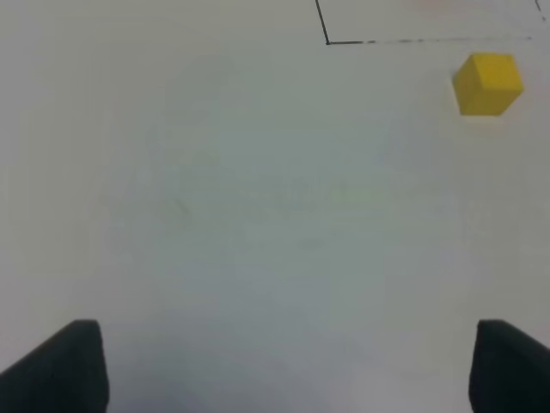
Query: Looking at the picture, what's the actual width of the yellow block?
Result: That'd be about 2.3 inches.
